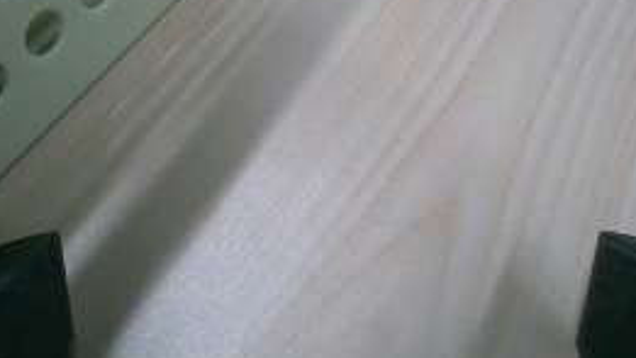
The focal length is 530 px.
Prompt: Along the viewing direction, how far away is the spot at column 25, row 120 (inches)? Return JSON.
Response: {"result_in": 4.1}

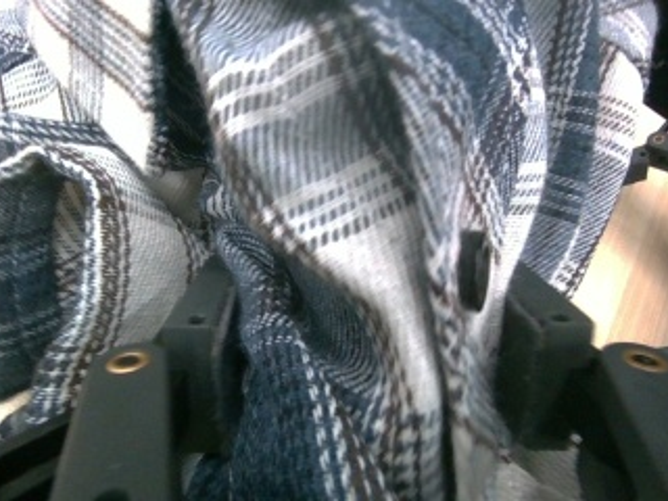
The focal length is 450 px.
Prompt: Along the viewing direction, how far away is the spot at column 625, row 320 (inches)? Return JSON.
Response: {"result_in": 9.4}

